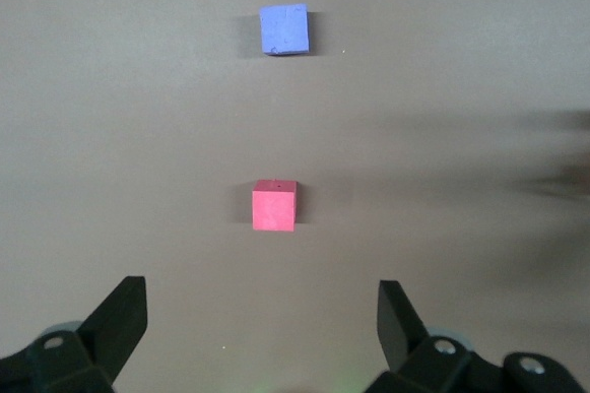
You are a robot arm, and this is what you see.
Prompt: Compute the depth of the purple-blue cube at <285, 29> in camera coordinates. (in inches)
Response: 20.1

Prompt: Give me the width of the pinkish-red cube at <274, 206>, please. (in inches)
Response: 2.5

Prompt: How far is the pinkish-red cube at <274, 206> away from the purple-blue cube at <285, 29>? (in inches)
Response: 9.5

